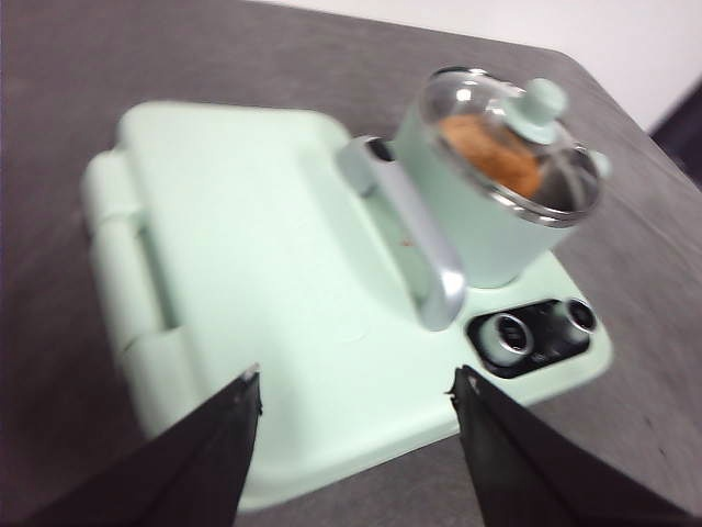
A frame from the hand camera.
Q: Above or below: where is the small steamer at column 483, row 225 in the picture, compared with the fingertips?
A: In the picture, the small steamer at column 483, row 225 is above the fingertips.
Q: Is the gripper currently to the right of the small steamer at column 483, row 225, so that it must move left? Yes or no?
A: No.
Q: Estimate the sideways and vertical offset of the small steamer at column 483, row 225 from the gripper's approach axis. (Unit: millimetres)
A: Go 84 millimetres right and 24 millimetres down.
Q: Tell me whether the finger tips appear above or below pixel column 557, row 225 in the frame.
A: The finger tips appear below pixel column 557, row 225 in the frame.
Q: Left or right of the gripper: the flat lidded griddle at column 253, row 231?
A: The answer is left.
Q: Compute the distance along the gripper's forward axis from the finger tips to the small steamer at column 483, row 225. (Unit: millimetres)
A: Around 225 millimetres to go.
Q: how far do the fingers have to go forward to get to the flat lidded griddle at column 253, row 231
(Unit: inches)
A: Estimated 7.1 inches.
